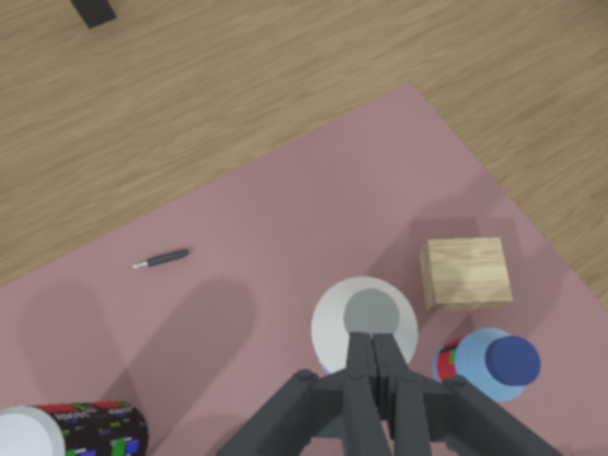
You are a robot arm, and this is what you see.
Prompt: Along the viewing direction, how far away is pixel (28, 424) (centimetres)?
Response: 23.9

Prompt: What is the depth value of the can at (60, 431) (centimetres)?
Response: 24.1

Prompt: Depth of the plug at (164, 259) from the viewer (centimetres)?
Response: 39.5

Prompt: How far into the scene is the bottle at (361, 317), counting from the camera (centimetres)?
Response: 21.3

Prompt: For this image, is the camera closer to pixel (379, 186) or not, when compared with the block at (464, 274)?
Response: no

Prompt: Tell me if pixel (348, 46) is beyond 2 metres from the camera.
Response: no

